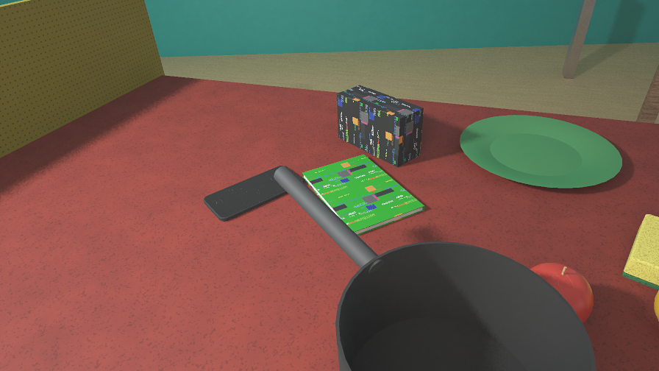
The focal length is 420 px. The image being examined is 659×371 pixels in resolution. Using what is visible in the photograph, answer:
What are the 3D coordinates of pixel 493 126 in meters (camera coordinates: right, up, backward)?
(0.333, 0.120, -0.852)

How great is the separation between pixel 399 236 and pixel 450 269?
0.555 ft

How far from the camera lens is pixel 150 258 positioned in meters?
0.594

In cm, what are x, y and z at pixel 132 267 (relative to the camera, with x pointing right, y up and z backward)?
(-27.2, -11.3, -58.0)

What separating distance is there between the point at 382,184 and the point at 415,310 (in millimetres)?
268

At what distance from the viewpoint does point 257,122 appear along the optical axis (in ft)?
3.107

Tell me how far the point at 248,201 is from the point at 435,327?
1.160 feet

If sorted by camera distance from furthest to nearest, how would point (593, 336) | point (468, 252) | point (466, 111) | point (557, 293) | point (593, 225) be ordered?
point (466, 111)
point (593, 225)
point (593, 336)
point (468, 252)
point (557, 293)

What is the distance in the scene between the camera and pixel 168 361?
457 millimetres

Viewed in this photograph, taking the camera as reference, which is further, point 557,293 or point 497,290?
point 497,290

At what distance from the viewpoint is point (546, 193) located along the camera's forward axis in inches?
26.64

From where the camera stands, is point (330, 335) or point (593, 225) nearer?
point (330, 335)

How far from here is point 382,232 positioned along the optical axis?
61.6 cm

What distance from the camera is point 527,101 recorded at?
2624 mm

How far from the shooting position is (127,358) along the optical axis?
462 millimetres

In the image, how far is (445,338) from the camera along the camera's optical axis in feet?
1.508

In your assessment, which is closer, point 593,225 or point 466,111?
point 593,225

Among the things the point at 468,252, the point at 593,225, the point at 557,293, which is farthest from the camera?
the point at 593,225

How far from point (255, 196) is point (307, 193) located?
0.243 metres

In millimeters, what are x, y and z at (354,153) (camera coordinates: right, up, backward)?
(48, 62, -811)

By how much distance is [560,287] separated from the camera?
43.4cm

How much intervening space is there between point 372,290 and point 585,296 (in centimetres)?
22.0

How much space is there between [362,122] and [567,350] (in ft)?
1.707
